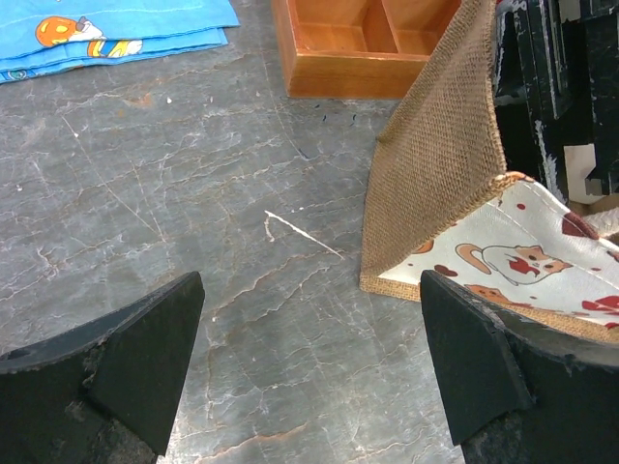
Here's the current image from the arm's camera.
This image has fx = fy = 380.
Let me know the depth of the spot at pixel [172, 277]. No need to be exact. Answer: Close to 25cm.
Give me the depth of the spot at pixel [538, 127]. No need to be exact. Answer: The depth is 15cm.
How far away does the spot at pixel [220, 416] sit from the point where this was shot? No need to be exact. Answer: It's about 23cm away.
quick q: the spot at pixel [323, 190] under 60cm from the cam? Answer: Yep.
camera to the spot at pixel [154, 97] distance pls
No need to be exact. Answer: It's roughly 30cm from the lens.
